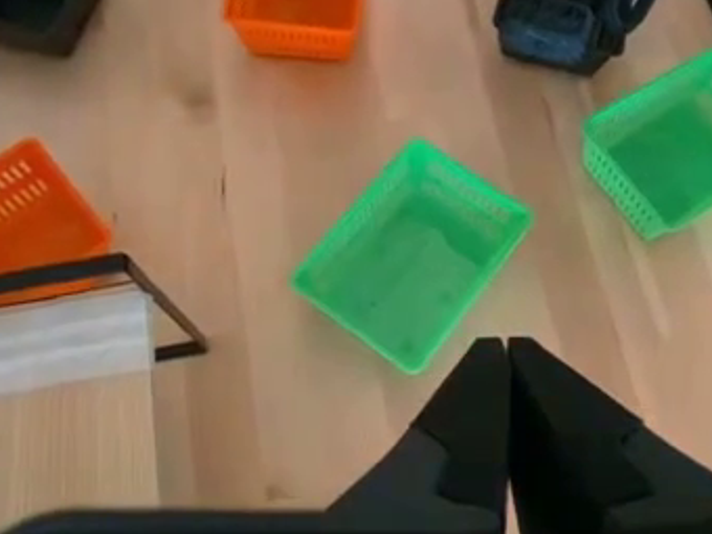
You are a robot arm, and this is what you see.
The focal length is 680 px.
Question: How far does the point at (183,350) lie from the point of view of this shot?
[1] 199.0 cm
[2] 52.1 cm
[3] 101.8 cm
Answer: [2] 52.1 cm

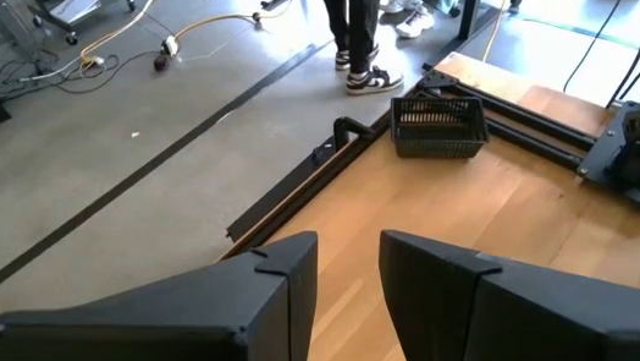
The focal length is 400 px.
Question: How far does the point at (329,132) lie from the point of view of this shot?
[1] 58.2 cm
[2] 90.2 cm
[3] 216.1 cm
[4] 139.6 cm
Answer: [3] 216.1 cm

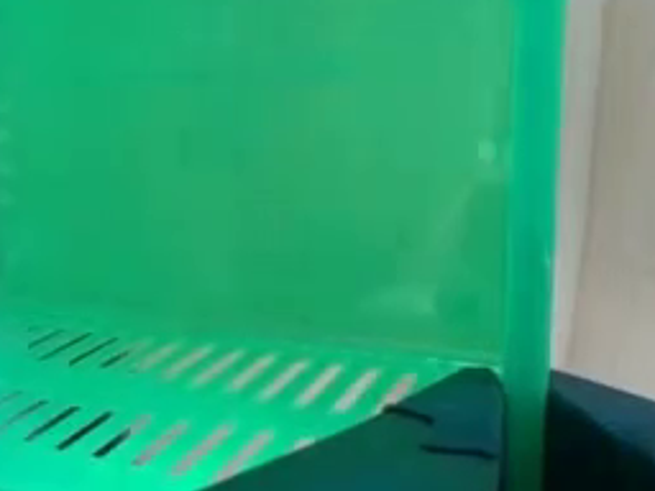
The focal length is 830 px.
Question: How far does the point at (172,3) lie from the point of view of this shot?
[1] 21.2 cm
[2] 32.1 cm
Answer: [1] 21.2 cm

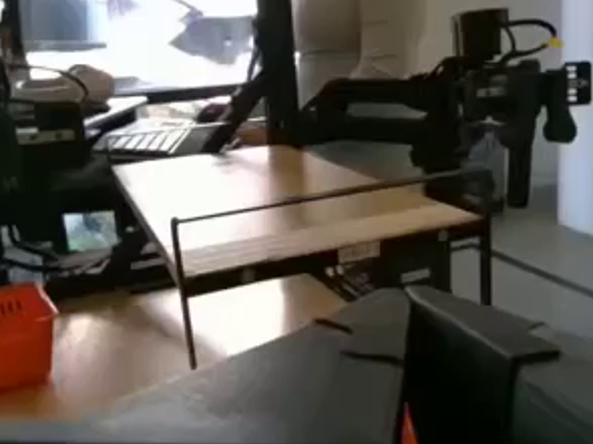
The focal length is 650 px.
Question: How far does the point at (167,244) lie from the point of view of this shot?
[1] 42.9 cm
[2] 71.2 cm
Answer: [1] 42.9 cm

